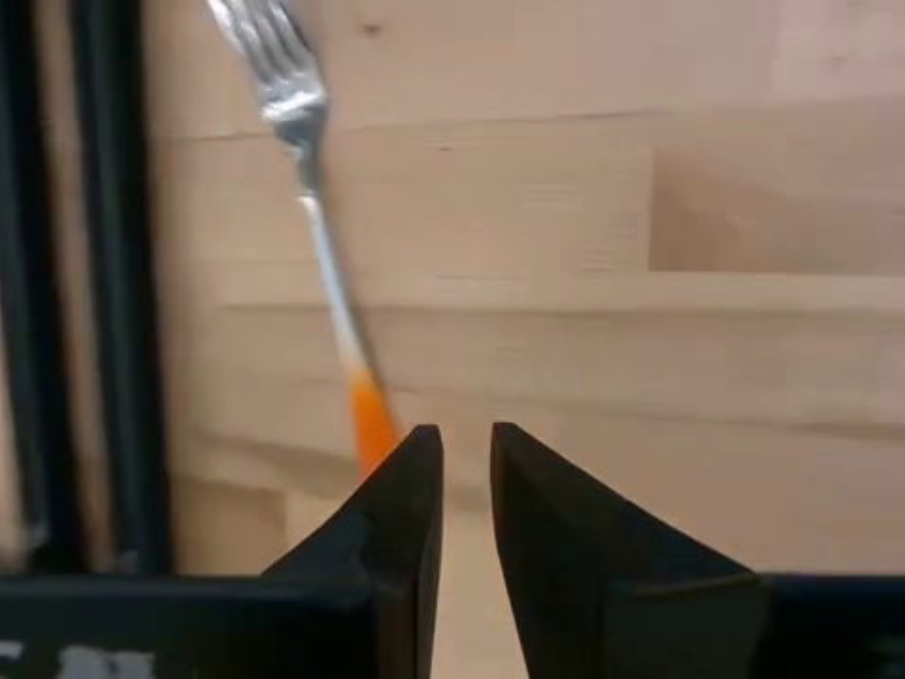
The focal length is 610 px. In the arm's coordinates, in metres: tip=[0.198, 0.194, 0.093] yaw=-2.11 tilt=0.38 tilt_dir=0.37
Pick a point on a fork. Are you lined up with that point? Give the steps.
Fork: pixel (295, 100)
Going straight down, the gripper lands at: (525, 366)
Offset right in the image ~ -0.085 m
Offset up in the image ~ 0.096 m
Image right, in the arm's axes = (cos(yaw), sin(yaw)) = (cos(-2.11), sin(-2.11)) = (-0.513, -0.858)
Image up, in the arm's axes = (-sin(yaw), cos(yaw)) = (0.858, -0.513)
Move = offset right * image right + offset up * image up = -0.085 * (-0.513, -0.858) + 0.096 * (0.858, -0.513) = (0.126, 0.024) m
New position = tip + move = (0.198, 0.194) + (0.126, 0.024) = (0.324, 0.218) m
Distance to move = sqrt(0.126**2 + 0.024**2) = 0.128 m
Lined up (within 0.02 m)? 0.128 >= 0.02, so no
